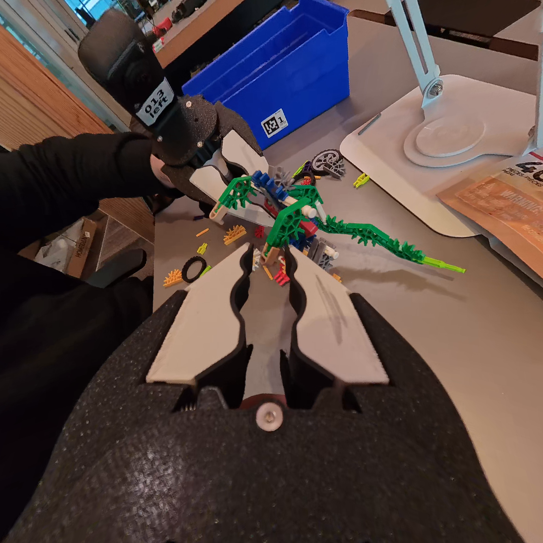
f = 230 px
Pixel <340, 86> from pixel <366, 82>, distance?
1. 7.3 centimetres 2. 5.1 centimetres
2. 5.1 centimetres
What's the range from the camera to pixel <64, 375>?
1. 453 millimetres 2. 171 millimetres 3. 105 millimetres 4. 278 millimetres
4. 278 millimetres
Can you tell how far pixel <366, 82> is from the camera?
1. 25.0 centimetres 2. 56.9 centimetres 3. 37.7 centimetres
3. 37.7 centimetres
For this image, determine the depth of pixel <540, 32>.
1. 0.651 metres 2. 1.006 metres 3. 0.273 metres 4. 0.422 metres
3. 0.273 metres
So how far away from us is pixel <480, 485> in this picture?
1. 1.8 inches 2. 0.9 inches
1. 1.8 inches
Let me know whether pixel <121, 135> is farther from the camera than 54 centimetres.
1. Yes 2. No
2. No
